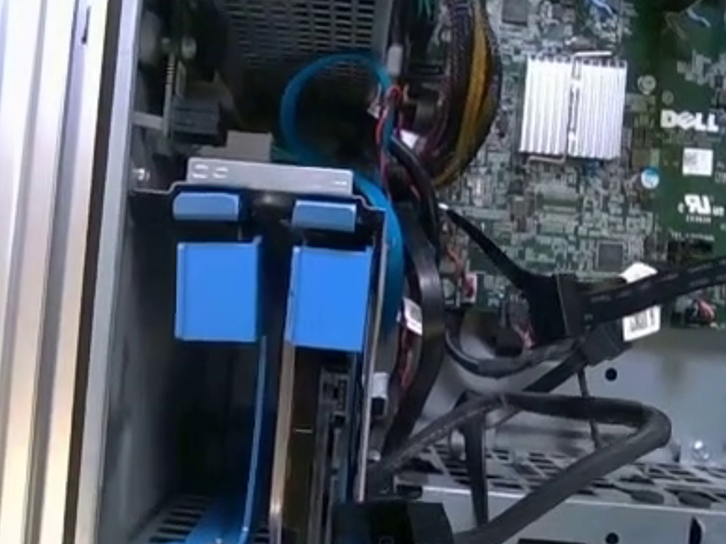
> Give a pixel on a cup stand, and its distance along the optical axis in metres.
no cup stand in view
> Can the camera see the black plug right now?
yes
> What is the distance between the camera and pixel (546,216)?
roughly 0.334 metres
